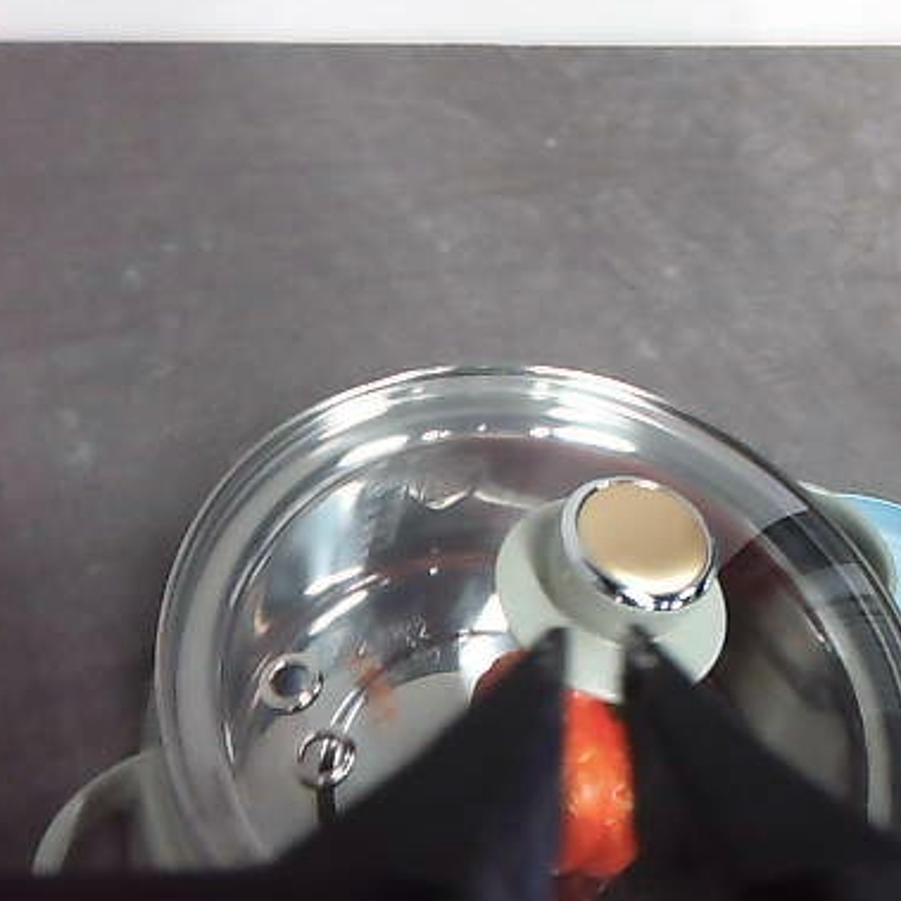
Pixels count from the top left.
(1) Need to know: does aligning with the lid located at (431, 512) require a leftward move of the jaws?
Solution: Yes.
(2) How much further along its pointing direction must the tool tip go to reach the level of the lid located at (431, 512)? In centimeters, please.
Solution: 24.0 cm.
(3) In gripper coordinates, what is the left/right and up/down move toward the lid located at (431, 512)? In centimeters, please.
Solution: Left 5.9 cm, then down 8.7 cm.
